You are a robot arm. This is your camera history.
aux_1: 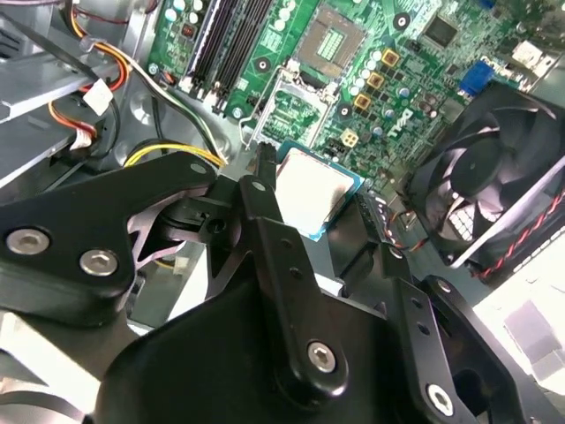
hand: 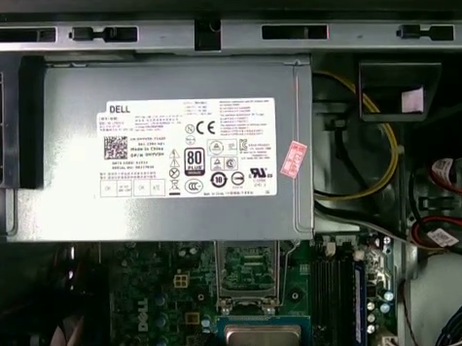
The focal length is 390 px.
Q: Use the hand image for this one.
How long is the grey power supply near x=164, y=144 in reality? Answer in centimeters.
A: 11.6
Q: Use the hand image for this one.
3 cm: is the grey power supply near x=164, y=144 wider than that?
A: yes
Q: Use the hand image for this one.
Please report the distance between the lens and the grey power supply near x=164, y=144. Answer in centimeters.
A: 16.6
